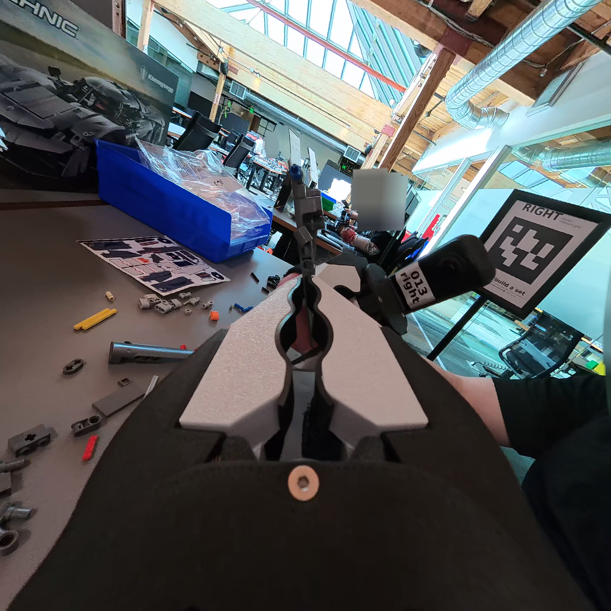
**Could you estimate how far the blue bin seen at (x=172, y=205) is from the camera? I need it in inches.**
Approximately 18.1 inches

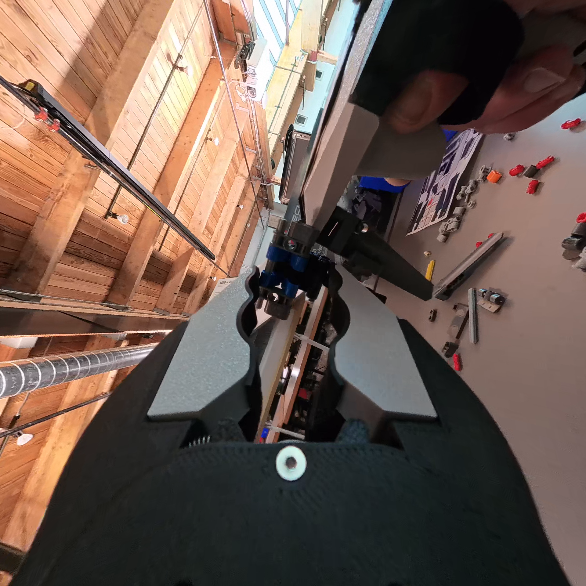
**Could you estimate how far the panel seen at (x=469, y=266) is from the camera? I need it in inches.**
Approximately 9.5 inches

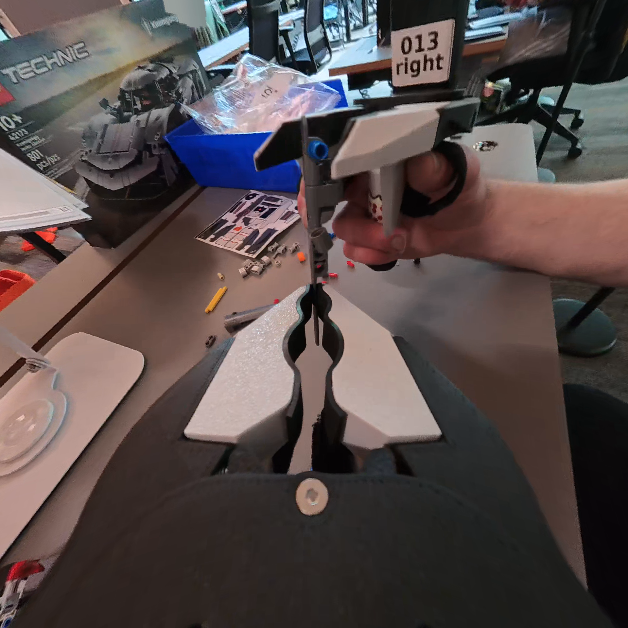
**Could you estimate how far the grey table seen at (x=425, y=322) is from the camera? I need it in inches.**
Approximately 10.2 inches

